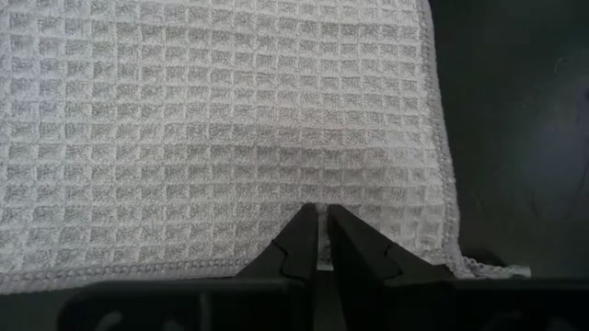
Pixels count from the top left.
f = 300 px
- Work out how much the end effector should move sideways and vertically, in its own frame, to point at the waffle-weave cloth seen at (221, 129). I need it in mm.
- 38 millimeters to the left, then 32 millimeters up
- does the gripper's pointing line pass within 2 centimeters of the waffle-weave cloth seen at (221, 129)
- nope
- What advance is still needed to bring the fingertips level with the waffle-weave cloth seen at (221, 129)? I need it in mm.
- 10 millimeters
